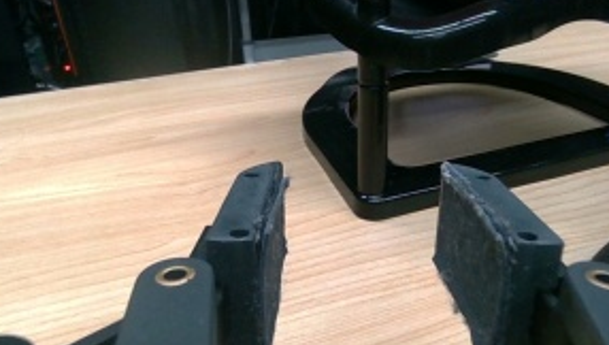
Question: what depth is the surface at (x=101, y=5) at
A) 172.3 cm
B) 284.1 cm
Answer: A

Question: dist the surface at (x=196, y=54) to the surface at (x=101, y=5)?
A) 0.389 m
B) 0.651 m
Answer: A

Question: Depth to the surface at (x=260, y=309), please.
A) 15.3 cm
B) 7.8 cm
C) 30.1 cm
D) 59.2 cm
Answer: B

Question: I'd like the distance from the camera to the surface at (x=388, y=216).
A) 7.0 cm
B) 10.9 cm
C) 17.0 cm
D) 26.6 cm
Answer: D

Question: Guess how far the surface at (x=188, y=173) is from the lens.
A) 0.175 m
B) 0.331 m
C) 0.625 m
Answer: B

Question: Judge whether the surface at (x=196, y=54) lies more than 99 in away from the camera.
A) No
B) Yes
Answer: A

